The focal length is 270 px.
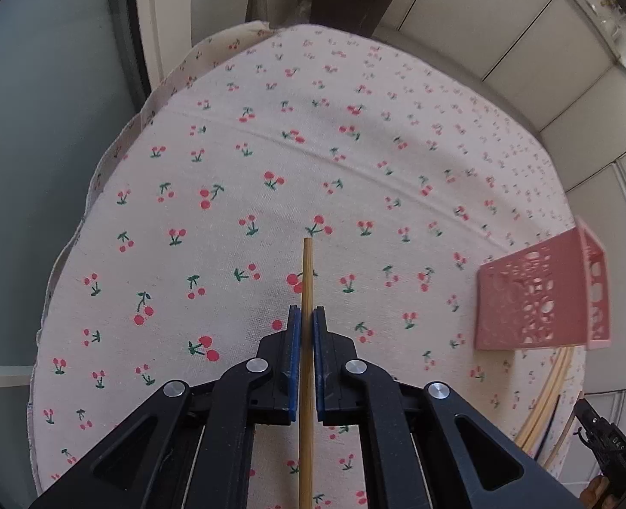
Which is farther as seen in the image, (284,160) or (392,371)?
(284,160)

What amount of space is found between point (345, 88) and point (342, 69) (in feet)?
0.12

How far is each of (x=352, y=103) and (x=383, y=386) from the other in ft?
0.72

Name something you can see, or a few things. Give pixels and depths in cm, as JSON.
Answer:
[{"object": "thin bamboo chopstick", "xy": [308, 279], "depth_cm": 12.8}, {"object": "worktop", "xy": [222, 175], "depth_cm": 15.7}]

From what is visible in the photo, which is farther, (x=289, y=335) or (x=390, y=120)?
(x=390, y=120)

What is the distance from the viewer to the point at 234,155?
164mm

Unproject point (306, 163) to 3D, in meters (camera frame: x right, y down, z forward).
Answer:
(-0.004, -0.062, 0.175)

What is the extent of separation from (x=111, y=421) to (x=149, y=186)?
0.15m

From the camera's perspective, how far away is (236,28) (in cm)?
23.1

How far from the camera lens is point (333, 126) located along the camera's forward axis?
19.3cm

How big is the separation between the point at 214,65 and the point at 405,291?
1.024 ft

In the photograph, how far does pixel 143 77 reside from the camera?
153 millimetres

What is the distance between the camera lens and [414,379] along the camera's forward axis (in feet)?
0.48

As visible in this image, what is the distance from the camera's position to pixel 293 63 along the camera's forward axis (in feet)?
0.70

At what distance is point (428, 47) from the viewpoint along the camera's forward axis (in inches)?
28.27

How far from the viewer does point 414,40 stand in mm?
711

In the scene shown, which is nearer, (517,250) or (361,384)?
(361,384)

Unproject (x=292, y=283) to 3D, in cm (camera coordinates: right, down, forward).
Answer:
(-1.1, 1.6, 14.7)
